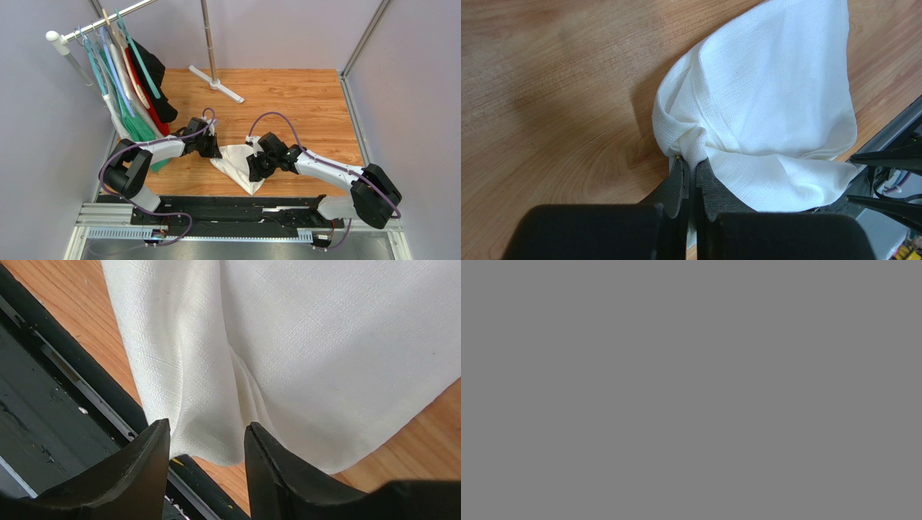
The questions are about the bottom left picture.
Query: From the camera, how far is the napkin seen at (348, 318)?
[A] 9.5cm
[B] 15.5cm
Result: B
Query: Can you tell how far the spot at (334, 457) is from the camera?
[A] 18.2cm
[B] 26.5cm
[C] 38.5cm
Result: A
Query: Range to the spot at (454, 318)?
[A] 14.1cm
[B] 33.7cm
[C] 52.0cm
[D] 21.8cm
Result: A
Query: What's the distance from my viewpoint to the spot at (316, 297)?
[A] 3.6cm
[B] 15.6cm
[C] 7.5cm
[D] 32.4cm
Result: B
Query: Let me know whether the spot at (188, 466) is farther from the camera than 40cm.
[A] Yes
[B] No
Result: B
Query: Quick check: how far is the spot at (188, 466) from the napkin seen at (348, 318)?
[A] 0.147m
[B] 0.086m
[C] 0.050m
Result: A
